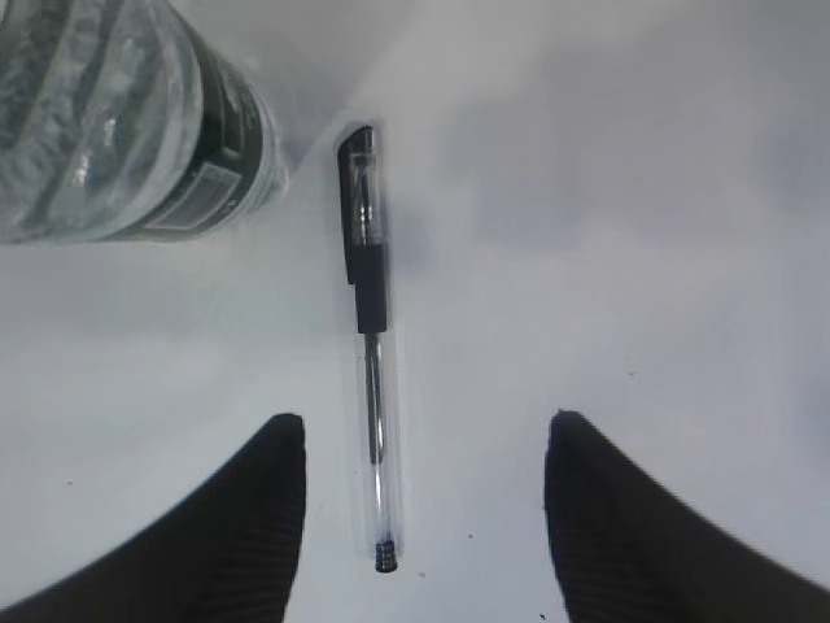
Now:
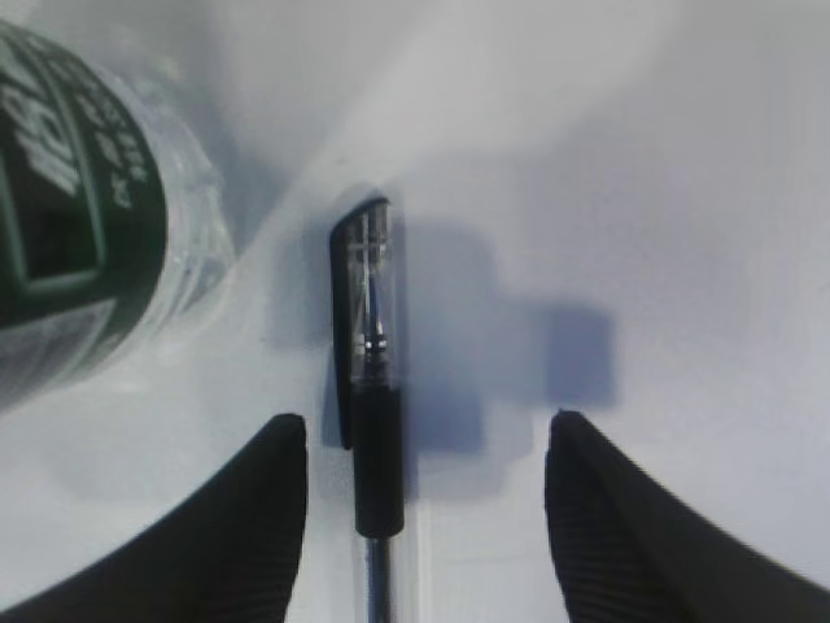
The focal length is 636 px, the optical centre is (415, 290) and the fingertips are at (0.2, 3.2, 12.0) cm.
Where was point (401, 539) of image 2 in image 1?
[386, 341]
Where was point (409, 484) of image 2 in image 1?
[390, 306]
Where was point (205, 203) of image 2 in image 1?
[273, 146]
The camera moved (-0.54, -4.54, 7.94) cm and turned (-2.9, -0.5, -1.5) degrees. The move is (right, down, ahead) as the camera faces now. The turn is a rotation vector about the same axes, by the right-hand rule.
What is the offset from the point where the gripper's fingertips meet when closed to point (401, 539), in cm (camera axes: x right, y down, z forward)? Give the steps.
In image 1: (386, 341)
Lens distortion: small
Corrected for the turn = (386, 341) rotated by (2.9, 0.5, 1.5) degrees = (391, 308)
Shift in y = 308 - 539 = -231 px
Pixels from centre = 308 - 290 = 18 px
Depth = (focal length * move down - pixels from centre * move ahead) / shift = (636 * (-4.54) - 18 * 7.94) / (-231) = (-2887.44 - 142.92) / (-231) = -3030.36 / (-231) = 13.1 cm
Right of the camera = (x - centre x) * depth / focal length = (401 - 415) * 13.1 / 636 = -0.3 cm
Down from the camera = (y - centre y) * depth / focal length = (539 - 290) * 13.1 / 636 = 5.1 cm
Offset = (right, down, depth) - fingertips = (-0.3, 5.1, 13.1) - (0.2, 3.2, 12.0) = (-0.5, 1.9, 1.1) cm
Is that point where the fingertips would close? no
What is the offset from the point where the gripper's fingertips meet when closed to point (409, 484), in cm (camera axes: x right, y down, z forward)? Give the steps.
In image 1: (390, 306)
Lens distortion: small
Corrected for the turn = (390, 306) rotated by (2.9, 0.5, 1.5) degrees = (396, 273)
Shift in y = 273 - 484 = -211 px
Pixels from centre = 273 - 290 = -17 px
Depth = (focal length * move down - pixels from centre * move ahead) / shift = (636 * (-4.54) - (-17) * 7.94) / (-211) = (-2887.44 - (-134.98)) / (-211) = -2752.46 / (-211) = 13.0 cm
Right of the camera = (x - centre x) * depth / focal length = (409 - 415) * 13.0 / 636 = -0.1 cm
Down from the camera = (y - centre y) * depth / focal length = (484 - 290) * 13.0 / 636 = 4.0 cm
Offset = (right, down, depth) - fingertips = (-0.1, 4.0, 13.0) - (0.2, 3.2, 12.0) = (-0.3, 0.8, 1.0) cm
Is that point where the fingertips would close? maybe
